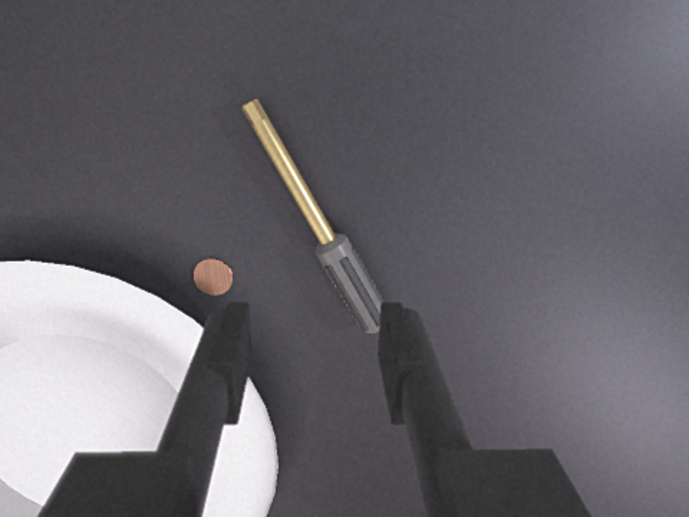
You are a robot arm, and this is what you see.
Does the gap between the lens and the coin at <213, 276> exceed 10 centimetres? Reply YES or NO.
YES.
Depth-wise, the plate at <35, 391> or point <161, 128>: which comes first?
Point <161, 128>.
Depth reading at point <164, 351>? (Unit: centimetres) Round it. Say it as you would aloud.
Twenty-eight centimetres.
